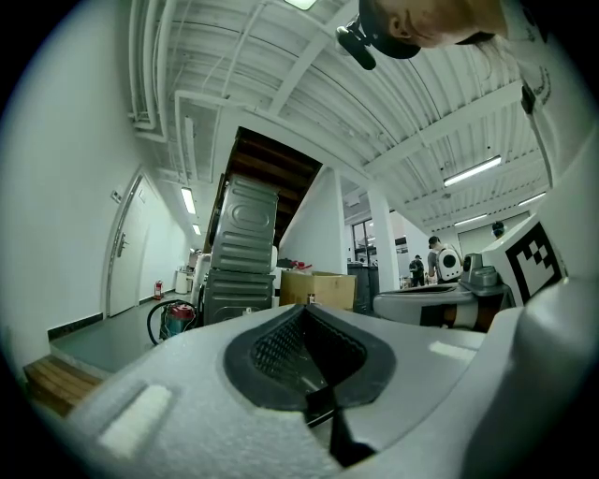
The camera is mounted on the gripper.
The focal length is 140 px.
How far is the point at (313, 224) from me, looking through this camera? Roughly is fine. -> In camera coordinates, the point at (313, 224) has a depth of 82 in.
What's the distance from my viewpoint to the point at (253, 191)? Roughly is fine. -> The range from the camera to the point at (253, 191) is 46 in.
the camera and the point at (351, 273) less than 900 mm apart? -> no
